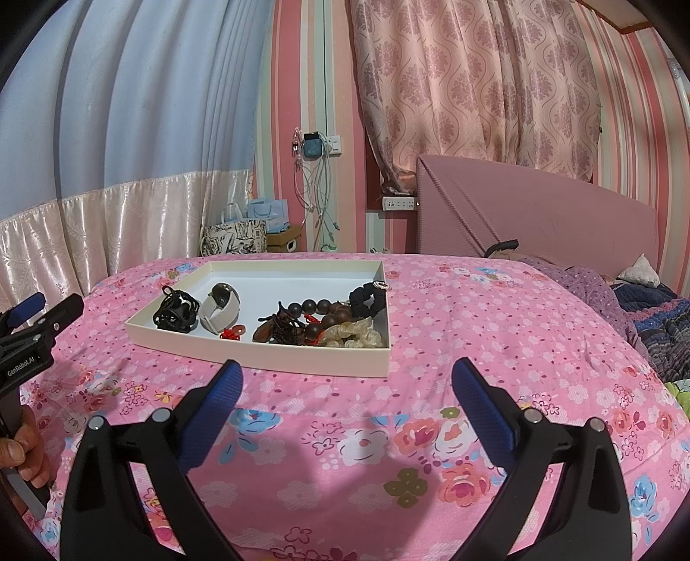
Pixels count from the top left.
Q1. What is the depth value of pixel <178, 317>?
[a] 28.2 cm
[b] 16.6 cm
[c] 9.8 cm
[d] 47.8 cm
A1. a

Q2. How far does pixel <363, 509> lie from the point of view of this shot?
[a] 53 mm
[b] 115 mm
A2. b

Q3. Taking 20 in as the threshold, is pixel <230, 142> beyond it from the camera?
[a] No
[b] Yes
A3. b

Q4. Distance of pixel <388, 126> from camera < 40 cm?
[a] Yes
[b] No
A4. b

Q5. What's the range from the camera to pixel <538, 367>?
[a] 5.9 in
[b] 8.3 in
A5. b

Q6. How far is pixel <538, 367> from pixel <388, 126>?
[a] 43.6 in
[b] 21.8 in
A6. a

